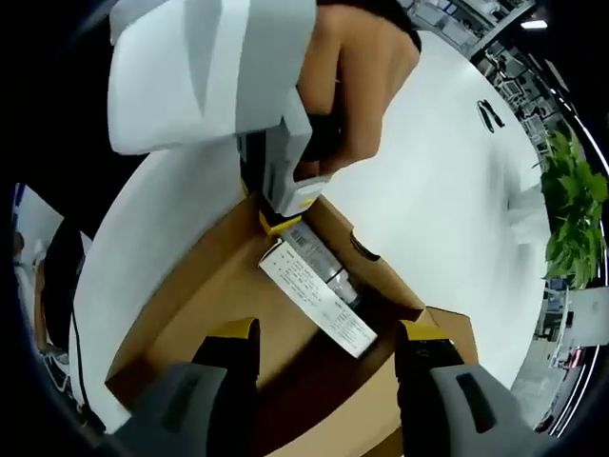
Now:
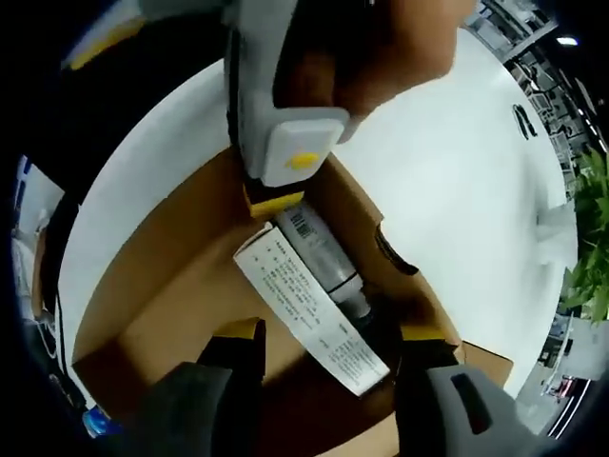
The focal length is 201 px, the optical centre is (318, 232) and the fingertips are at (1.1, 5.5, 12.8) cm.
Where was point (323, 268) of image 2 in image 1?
[318, 266]
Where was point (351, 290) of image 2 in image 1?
[341, 281]
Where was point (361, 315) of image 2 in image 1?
[351, 299]
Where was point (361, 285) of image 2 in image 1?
[347, 276]
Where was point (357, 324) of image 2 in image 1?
[349, 307]
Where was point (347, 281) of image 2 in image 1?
[337, 274]
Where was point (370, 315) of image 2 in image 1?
[358, 299]
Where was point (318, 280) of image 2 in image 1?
[317, 273]
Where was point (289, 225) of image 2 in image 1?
[290, 238]
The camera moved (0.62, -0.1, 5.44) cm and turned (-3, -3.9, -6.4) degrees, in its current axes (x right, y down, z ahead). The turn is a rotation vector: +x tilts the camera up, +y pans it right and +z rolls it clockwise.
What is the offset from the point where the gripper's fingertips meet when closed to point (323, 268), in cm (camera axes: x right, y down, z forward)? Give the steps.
Same point in image 1: (318, 266)
Lens distortion: small
With the camera's turn undone = (318, 266) rotated by (3, 3.9, 6.4) degrees = (328, 256)
Disparity in y = 256 - 268 = -12 px
Pixels from centre = 256 - 232 = 24 px
Depth = (focal length * move down - pixels from centre * move ahead) / disparity = (201 * (-0.1) - 24 * 5.44) / (-12) = (-20.1 - 130.56) / (-12) = -150.66 / (-12) = 12.6 cm
Right of the camera = (x - centre x) * depth / focal length = (323 - 318) * 12.6 / 201 = 0.3 cm
Down from the camera = (y - centre y) * depth / focal length = (268 - 232) * 12.6 / 201 = 2.3 cm
Offset = (right, down, depth) - fingertips = (0.3, 2.3, 12.6) - (1.1, 5.5, 12.8) = (-0.8, -3.2, -0.2) cm
Would closing now pinch that exact spot? no
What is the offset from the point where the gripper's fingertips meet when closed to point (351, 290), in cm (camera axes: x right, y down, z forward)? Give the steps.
Same point in image 1: (341, 281)
Lens distortion: small
With the camera's turn undone = (341, 281) rotated by (3, 3.9, 6.4) degrees = (350, 273)
Disparity in y = 273 - 290 = -17 px
Pixels from centre = 273 - 232 = 41 px
Depth = (focal length * move down - pixels from centre * move ahead) / disparity = (201 * (-0.1) - 41 * 5.44) / (-17) = (-20.1 - 223.04) / (-17) = -243.14 / (-17) = 14.3 cm
Right of the camera ≈ 2.4 cm
Down from the camera ≈ 4.3 cm
Offset = (right, down, depth) - fingertips = (2.4, 4.3, 14.3) - (1.1, 5.5, 12.8) = (1.3, -1.2, 1.5) cm
Would closing now pinch that exact spot? no
